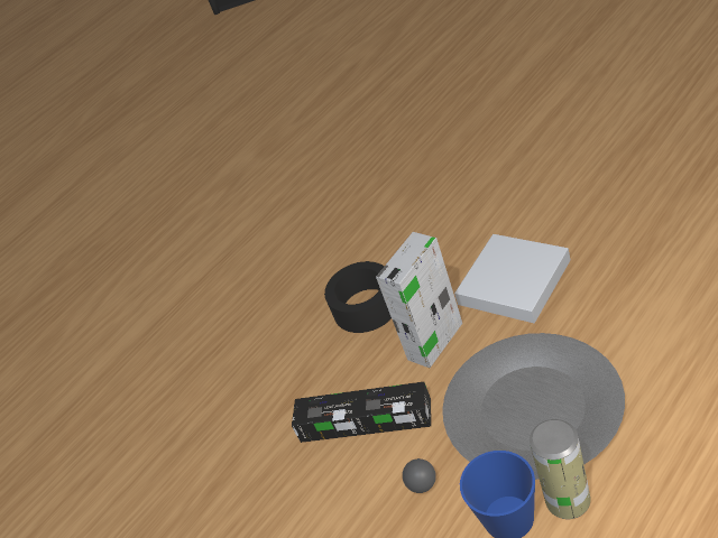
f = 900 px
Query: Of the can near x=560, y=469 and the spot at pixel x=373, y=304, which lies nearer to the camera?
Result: The can near x=560, y=469.
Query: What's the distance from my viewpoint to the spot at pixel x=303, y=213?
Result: About 163 cm.
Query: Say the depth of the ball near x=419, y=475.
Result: About 112 cm.
